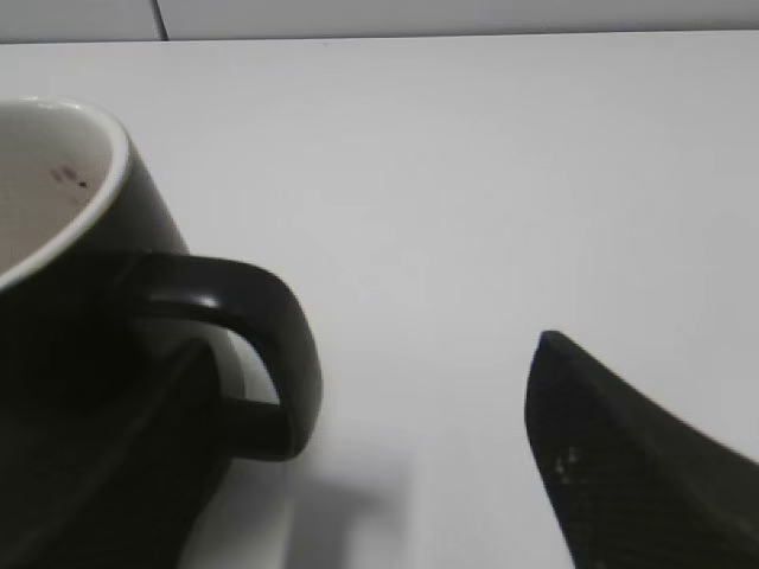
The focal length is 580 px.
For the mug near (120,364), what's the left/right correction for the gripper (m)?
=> left by 0.048 metres
